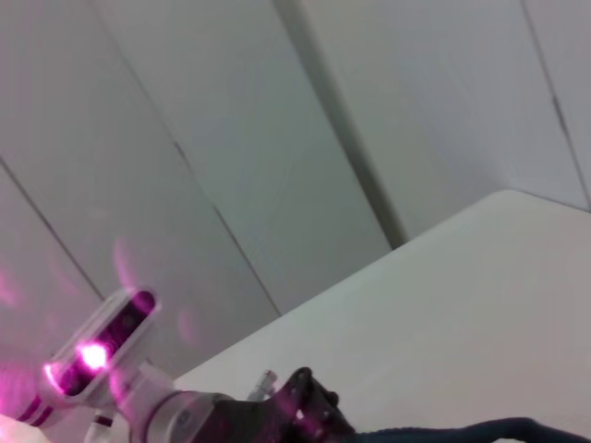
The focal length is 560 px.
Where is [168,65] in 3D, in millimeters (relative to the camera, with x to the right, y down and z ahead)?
(-299, -354, 1260)

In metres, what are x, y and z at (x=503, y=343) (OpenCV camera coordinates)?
(0.199, 0.118, 0.555)

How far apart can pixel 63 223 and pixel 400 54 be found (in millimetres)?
892

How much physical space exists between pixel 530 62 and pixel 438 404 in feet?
1.230

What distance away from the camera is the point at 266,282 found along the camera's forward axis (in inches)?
57.75

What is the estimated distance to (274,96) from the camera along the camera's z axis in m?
1.299

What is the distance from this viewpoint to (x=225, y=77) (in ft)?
4.182

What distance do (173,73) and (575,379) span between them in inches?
41.61

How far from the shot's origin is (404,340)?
24.97 inches

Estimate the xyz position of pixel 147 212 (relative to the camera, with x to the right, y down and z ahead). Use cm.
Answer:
(-37.7, -2.7, 136.9)

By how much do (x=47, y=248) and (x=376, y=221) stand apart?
80.8cm

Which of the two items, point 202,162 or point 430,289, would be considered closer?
point 430,289

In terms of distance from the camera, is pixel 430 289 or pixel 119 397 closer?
pixel 119 397

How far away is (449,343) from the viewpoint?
593mm

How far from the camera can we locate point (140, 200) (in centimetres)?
135.8

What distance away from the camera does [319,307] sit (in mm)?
785

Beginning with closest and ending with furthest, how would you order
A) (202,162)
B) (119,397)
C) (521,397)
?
(119,397)
(521,397)
(202,162)

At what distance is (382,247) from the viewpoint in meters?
1.459

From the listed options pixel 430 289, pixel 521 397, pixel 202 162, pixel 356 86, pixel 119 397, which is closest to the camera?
pixel 119 397

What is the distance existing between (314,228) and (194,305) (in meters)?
0.373

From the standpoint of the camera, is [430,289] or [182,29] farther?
[182,29]

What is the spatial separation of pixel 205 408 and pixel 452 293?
40.5 centimetres

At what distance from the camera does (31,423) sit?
0.396 meters
